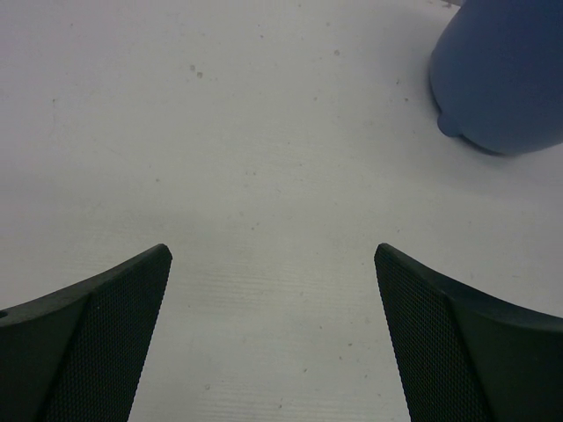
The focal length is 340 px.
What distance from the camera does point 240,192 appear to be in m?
0.345

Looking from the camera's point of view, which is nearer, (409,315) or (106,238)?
(409,315)

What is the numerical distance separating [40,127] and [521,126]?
48.9cm

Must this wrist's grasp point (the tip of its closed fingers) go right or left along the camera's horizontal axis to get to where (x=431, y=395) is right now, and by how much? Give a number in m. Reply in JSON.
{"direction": "right", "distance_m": 0.049}

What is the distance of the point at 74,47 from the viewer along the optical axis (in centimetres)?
34.5

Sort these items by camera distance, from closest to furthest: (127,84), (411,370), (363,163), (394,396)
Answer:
(411,370)
(394,396)
(127,84)
(363,163)

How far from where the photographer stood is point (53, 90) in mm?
325

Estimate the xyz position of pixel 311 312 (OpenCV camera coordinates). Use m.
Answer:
(0.023, 0.094, 0.326)

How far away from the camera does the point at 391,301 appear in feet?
0.429

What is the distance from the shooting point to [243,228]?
0.334 m

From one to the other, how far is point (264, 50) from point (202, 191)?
0.196 meters

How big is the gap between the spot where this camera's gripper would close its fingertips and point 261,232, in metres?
0.190

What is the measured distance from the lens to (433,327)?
9.4 cm

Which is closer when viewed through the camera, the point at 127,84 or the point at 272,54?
the point at 127,84

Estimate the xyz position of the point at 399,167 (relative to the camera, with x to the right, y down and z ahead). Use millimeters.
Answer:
(134, -55, 407)

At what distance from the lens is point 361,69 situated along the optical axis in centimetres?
44.0

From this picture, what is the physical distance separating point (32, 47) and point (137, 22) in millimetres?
106

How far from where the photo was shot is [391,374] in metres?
0.327

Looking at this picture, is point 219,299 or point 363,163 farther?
point 363,163

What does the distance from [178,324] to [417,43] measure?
18.86 inches

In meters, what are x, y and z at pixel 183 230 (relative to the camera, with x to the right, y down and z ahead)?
(-0.096, 0.016, 0.318)

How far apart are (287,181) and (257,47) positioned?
17.3cm

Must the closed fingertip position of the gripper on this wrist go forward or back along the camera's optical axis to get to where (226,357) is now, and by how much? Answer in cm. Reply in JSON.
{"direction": "forward", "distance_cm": 14.6}

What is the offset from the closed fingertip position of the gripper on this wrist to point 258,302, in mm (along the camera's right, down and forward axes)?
(-19, 58, 168)

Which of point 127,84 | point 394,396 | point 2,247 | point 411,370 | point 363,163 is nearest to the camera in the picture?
point 411,370

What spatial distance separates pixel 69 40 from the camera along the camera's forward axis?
34.5 centimetres

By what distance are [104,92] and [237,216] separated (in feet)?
0.597
